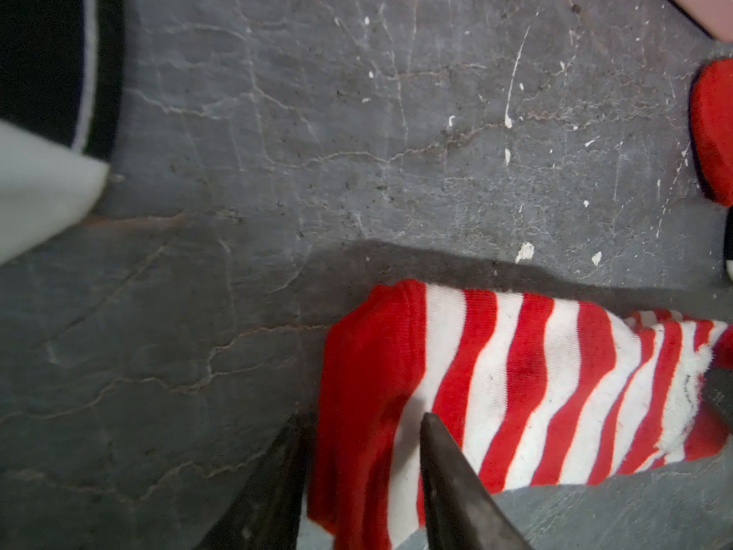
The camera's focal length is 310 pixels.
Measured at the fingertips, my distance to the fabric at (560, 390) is 8 cm.
